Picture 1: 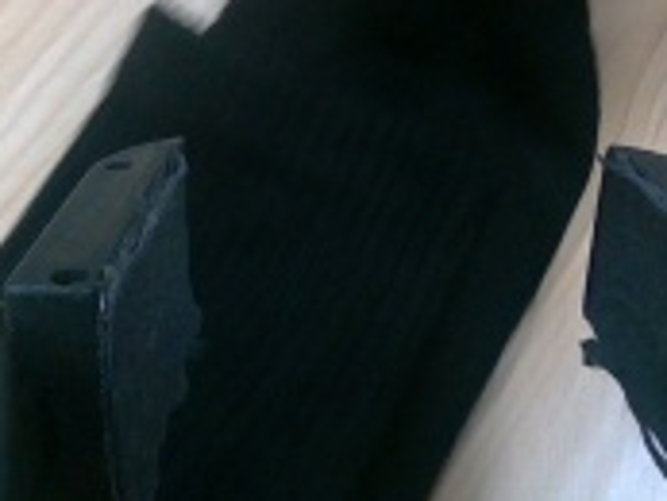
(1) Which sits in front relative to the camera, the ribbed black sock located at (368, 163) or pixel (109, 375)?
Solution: pixel (109, 375)
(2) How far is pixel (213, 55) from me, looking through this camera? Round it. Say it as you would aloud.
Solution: seventeen centimetres
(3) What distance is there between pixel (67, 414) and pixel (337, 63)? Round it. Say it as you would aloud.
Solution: eleven centimetres
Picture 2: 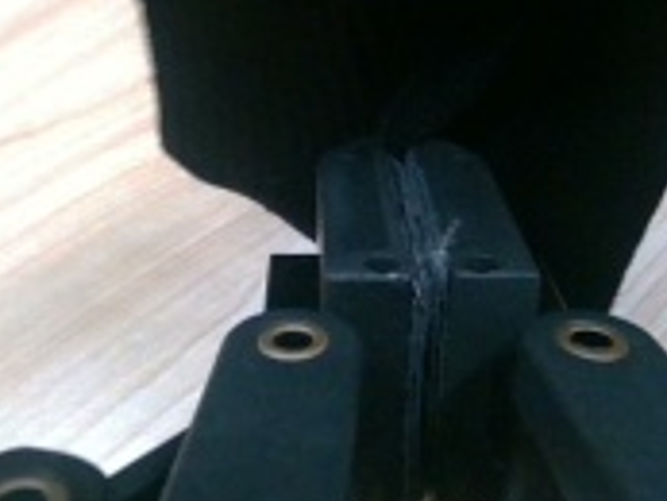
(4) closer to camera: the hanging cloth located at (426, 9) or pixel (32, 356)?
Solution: the hanging cloth located at (426, 9)
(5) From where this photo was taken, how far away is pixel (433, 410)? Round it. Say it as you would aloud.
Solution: eight centimetres
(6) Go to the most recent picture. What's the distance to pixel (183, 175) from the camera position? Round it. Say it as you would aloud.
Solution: twenty-three centimetres
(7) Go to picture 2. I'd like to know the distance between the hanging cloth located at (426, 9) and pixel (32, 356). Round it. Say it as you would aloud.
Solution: fourteen centimetres
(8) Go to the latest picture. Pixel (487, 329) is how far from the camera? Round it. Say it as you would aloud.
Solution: eight centimetres
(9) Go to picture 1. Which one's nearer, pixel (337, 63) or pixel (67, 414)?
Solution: pixel (67, 414)
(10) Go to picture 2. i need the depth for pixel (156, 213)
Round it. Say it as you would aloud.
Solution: twenty-two centimetres
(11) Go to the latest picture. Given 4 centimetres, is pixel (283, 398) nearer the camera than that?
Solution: no
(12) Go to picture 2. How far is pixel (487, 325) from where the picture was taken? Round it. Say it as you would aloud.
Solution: eight centimetres
